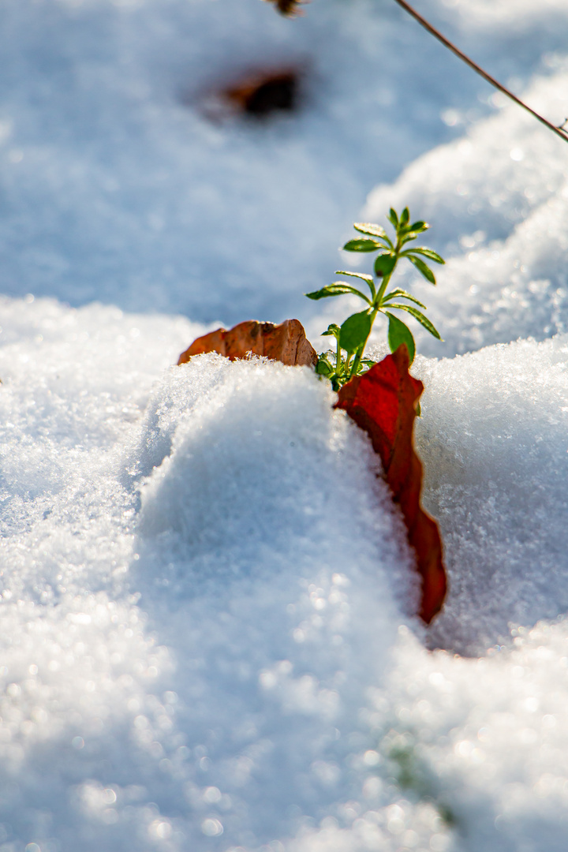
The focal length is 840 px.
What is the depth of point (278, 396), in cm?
18.9
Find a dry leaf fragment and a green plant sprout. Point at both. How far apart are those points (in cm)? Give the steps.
Dry leaf fragment: at (399, 459), depth ≈ 18.2 cm
Green plant sprout: at (377, 297), depth ≈ 19.9 cm
Offset across the image ≈ 3.8 cm
Depth offset = 19.9 - 18.2 = 1.7 cm
Total distance = sqrt(offset across the image^2 + depth offset^2) = sqrt(3.8^2 + 1.7^2) = 4.2 cm
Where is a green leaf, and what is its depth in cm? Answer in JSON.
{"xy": [336, 291], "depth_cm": 20.0}
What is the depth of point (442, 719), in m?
0.15
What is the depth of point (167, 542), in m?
0.19
